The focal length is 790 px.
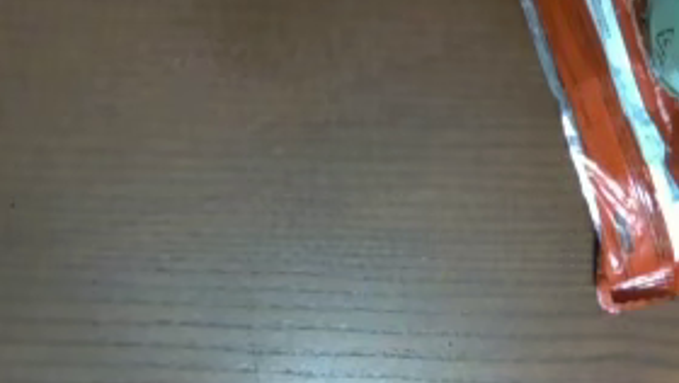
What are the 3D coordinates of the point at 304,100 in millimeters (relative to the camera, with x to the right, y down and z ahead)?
(-10, -28, 249)

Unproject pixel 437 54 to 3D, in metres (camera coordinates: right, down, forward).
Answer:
(0.031, -0.043, 0.248)

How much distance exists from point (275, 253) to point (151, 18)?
8.0 centimetres

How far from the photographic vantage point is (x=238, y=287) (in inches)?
10.10

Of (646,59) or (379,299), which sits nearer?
(646,59)

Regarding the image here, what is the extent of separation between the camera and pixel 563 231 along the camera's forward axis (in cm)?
25.7

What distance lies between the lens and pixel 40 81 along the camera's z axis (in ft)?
0.81

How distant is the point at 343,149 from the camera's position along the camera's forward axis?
251mm

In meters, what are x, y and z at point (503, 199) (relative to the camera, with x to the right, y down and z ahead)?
(0.054, 0.003, 0.255)

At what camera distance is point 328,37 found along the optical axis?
0.809 ft

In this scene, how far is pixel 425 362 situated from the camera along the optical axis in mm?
262

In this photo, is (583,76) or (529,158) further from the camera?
(529,158)

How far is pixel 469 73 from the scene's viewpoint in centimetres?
24.9

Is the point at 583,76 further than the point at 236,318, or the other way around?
the point at 236,318

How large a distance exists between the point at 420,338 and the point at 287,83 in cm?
9.4

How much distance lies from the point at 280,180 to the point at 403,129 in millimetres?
42

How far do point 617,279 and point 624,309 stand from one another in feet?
0.06

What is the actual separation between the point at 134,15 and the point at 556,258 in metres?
0.15

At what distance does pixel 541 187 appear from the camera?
255mm

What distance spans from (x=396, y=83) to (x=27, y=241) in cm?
12.4

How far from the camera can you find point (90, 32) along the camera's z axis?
24.4 cm
